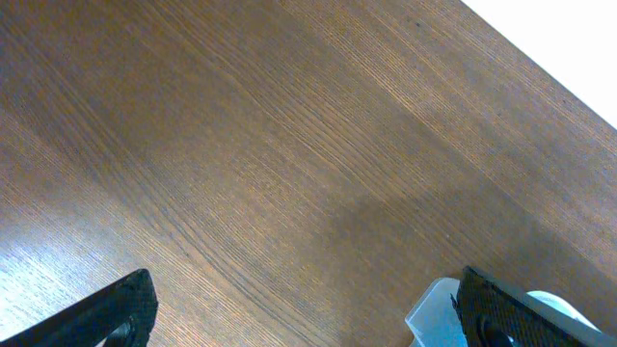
Input: Estimate depth: the point at [227, 163].
a: 559mm
b: 203mm
c: 123mm
d: 337mm
Output: d: 337mm
Input: Report the depth value at the point at [92, 333].
a: 32mm
b: 68mm
Output: b: 68mm
Input: what depth is the point at [218, 97] at
a: 342mm
b: 170mm
c: 85mm
Output: a: 342mm
Input: Could you estimate how far the point at [254, 35] is from the camera?
a: 234mm
b: 526mm
c: 351mm
d: 789mm
Output: c: 351mm
Input: Depth of the point at [297, 94] from the viewer?
a: 169mm
b: 719mm
c: 349mm
Output: c: 349mm
Input: Tell me how far into the scene the point at [112, 105] sits, measured from the camera.
a: 82mm
b: 671mm
c: 166mm
d: 333mm
Output: d: 333mm
Input: Would you say the point at [253, 24] sits under 500mm away from the camera?
a: No
b: Yes
Output: b: Yes
